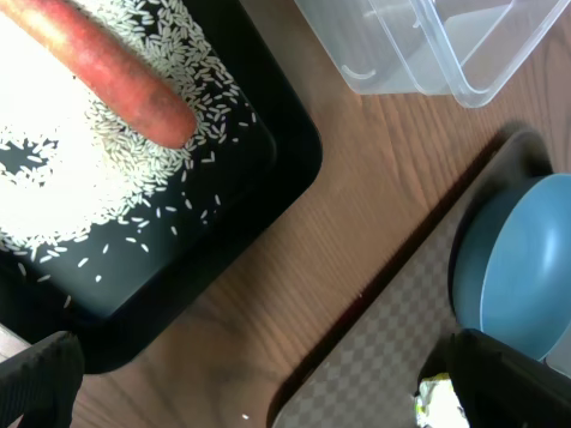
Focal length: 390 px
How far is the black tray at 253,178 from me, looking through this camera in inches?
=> 10.2 inches.
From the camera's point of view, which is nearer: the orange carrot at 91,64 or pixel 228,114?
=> The orange carrot at 91,64.
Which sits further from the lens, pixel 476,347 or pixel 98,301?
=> Pixel 98,301.
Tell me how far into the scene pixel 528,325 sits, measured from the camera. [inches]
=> 17.4 inches.
